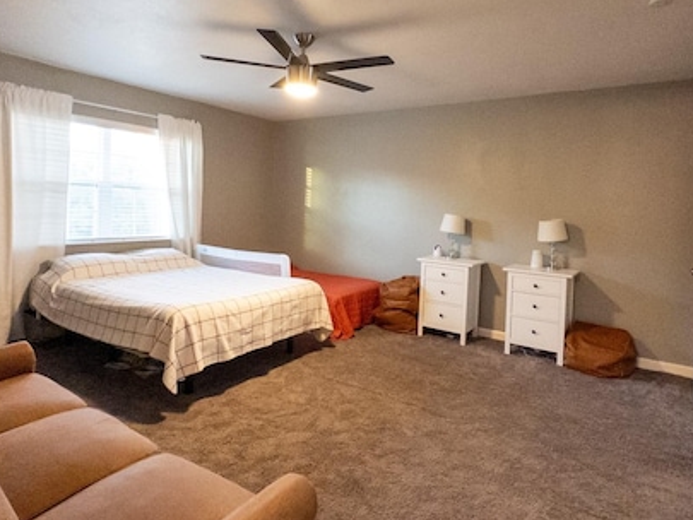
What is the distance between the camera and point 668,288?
344 cm

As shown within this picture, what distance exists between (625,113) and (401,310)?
2.69 meters

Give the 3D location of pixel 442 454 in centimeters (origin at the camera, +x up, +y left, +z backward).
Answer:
(-99, -50, -232)

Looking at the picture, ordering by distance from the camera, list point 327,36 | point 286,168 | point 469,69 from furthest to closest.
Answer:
point 286,168
point 469,69
point 327,36

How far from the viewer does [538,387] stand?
315cm

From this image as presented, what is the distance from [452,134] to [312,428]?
10.4ft

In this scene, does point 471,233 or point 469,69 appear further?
point 471,233

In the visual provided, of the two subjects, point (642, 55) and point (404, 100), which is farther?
point (404, 100)

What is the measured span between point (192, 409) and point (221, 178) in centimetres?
312

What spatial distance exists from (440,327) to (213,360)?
7.31 ft

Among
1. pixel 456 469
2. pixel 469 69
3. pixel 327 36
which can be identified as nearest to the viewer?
pixel 456 469

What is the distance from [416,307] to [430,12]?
284 cm

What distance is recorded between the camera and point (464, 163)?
4.33 meters

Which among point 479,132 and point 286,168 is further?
point 286,168

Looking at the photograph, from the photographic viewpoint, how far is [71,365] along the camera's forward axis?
3.47 meters

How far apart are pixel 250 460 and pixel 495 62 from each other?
3025 mm

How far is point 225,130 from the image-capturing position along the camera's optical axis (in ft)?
16.8

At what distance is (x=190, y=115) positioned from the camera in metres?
4.71

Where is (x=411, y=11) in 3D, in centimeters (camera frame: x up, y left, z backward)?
(141, -37, -229)

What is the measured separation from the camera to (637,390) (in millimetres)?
3121

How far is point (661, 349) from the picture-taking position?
3499 mm

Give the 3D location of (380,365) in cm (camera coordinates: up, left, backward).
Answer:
(-81, -28, -353)

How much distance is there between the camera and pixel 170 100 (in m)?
4.52
